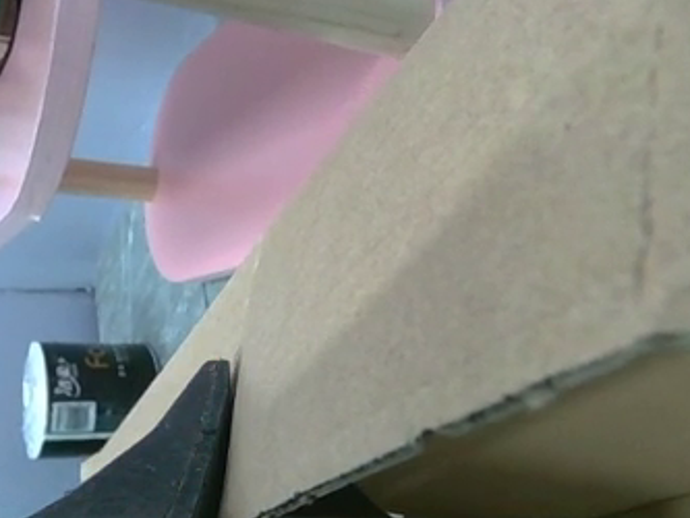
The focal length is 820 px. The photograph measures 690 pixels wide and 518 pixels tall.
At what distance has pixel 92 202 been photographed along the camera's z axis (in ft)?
2.76

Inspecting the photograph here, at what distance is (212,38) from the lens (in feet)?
1.95

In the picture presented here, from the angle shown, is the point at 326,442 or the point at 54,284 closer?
the point at 326,442

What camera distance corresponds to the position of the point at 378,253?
9.3 cm

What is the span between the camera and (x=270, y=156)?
0.50 m

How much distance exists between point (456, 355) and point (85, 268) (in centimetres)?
91.0

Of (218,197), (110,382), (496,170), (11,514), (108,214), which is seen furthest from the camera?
(108,214)

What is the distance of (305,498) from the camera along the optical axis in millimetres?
83

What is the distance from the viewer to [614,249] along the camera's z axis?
56 mm

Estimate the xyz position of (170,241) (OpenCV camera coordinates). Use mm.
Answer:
(-137, -14, 631)

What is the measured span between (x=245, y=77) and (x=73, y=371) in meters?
0.30

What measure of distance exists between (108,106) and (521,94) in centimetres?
69.4

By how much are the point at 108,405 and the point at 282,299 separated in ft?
1.95

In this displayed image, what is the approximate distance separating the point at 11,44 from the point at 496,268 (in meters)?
0.34

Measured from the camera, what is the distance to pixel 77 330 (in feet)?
3.02

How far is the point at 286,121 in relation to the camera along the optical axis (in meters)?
0.48

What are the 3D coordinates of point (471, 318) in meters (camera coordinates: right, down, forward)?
(0.010, 0.005, 0.069)

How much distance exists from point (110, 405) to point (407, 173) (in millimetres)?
627

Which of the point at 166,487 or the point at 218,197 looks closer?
the point at 166,487

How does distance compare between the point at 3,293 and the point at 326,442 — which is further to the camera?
the point at 3,293

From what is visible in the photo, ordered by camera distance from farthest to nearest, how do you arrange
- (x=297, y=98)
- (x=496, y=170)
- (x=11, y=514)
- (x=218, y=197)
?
(x=11, y=514) → (x=218, y=197) → (x=297, y=98) → (x=496, y=170)

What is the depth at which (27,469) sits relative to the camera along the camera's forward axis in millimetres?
803

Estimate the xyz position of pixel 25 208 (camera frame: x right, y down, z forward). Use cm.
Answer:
(-13.4, -2.1, 33.2)
